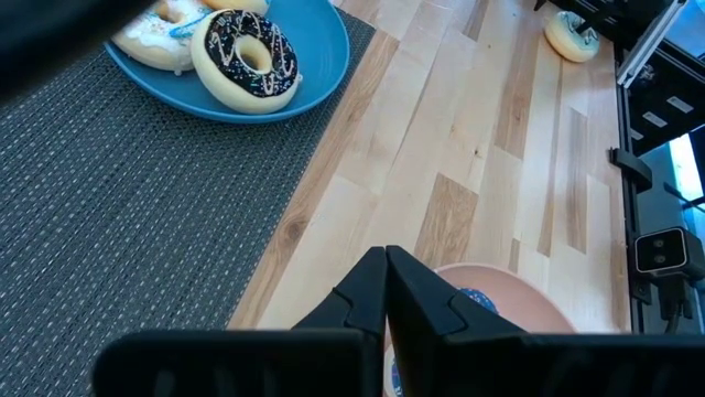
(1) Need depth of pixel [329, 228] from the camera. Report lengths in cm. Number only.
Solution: 27.7
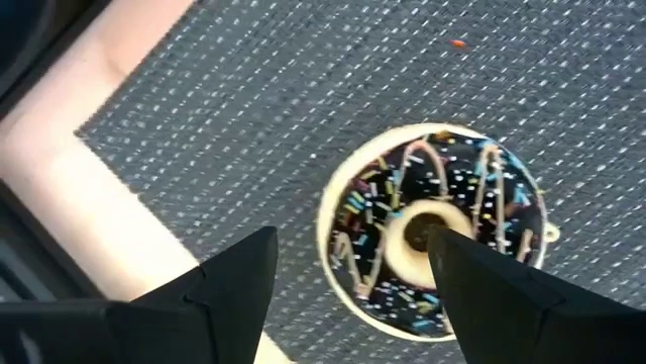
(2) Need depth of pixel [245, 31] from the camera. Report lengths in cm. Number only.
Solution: 14.2
